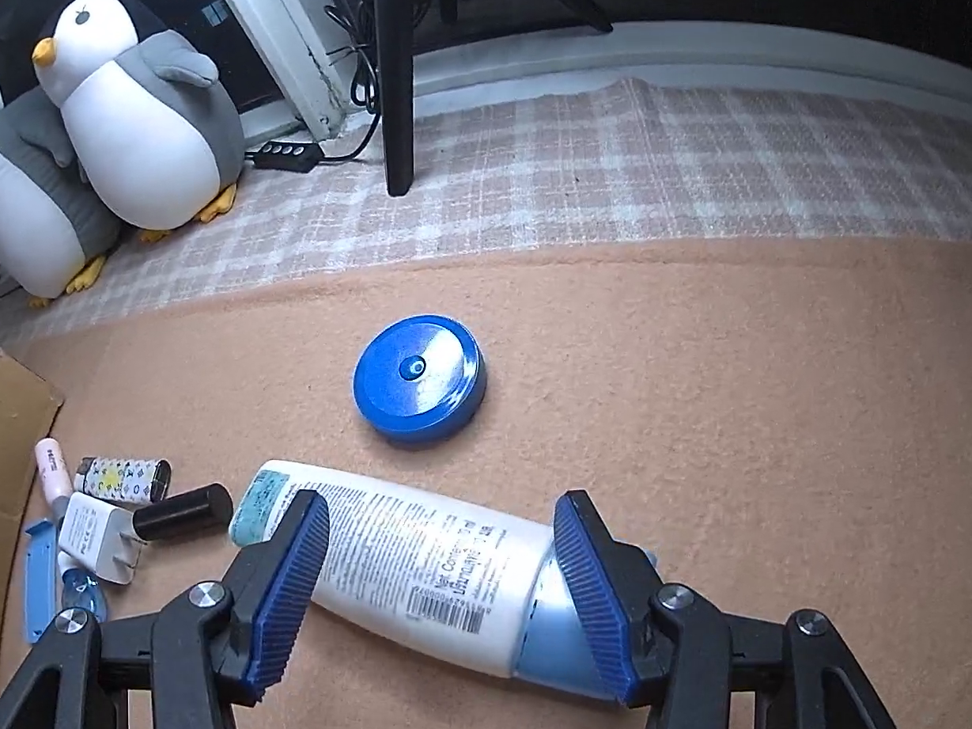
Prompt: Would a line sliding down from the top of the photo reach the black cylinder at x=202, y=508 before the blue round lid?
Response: no

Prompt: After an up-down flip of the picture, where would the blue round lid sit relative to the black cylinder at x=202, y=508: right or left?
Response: right

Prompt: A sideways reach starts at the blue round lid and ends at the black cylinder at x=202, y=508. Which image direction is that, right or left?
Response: left

